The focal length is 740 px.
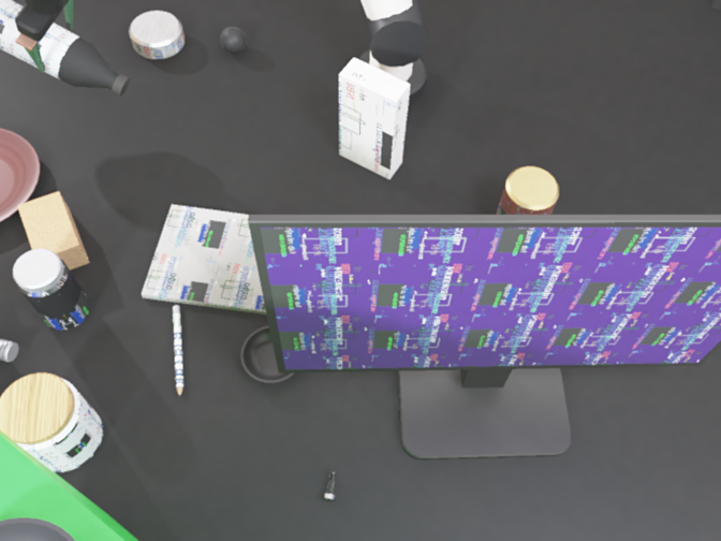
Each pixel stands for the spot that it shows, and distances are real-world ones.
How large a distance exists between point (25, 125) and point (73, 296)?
372 millimetres

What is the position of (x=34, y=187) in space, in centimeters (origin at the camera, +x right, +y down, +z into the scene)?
(-46.8, -12.0, 109.7)

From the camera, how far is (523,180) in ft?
3.316

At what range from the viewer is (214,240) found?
3.514 feet

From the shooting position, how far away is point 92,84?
1.097m

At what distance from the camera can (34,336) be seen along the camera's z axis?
1.003m

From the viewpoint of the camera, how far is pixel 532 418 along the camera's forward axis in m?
0.944

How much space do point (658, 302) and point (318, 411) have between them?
444mm

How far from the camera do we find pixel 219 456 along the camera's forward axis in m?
0.925

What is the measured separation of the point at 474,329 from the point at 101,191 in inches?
24.90

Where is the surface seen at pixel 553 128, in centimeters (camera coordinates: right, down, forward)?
(31.8, -23.4, 120.4)

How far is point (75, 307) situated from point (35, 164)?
270 mm

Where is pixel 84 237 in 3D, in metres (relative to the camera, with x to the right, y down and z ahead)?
(-0.392, -0.047, 1.081)

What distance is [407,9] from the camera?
1.080m

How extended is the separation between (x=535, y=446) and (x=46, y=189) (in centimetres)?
78.8

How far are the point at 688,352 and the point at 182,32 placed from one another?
36.93 inches

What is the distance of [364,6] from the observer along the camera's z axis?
1086 mm

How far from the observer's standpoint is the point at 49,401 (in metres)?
0.838
